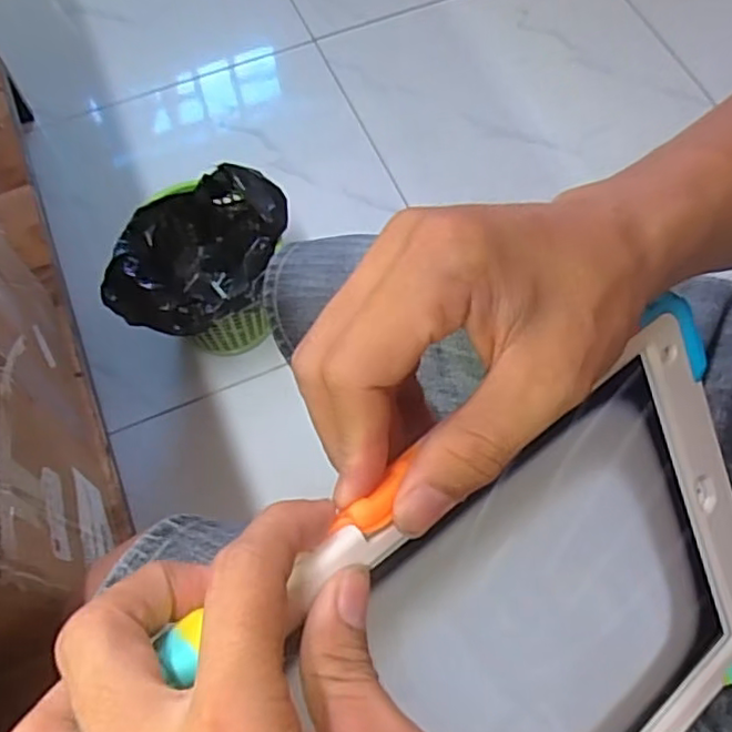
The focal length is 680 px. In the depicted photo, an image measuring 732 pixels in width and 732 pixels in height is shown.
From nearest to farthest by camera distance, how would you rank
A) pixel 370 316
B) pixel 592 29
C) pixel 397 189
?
pixel 370 316 → pixel 397 189 → pixel 592 29

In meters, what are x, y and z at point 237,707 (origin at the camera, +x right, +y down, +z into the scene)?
(-0.026, 0.070, 0.140)

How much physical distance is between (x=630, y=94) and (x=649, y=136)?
80mm

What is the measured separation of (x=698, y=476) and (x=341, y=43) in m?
1.10

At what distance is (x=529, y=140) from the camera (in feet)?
3.80

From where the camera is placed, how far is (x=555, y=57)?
121.9 cm

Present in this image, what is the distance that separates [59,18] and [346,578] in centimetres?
167.1

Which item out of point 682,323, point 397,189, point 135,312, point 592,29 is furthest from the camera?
point 592,29

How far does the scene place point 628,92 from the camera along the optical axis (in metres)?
1.17

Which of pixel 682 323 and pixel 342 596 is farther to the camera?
pixel 682 323

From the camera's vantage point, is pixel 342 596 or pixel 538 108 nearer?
pixel 342 596

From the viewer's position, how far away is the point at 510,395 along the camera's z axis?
0.650 ft

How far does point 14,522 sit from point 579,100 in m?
1.08

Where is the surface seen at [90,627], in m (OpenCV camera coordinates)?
(-0.067, 0.064, 0.166)

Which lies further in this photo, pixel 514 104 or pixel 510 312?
pixel 514 104

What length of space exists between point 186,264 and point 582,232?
31.04 inches

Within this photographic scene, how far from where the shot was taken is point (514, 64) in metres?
1.21

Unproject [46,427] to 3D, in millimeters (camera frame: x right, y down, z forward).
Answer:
(-293, 56, 624)

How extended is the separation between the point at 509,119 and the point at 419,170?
18.6 cm

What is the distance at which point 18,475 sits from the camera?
530 millimetres

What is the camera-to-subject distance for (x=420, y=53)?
47.72 inches

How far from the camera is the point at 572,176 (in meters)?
1.18

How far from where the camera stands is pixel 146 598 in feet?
0.60
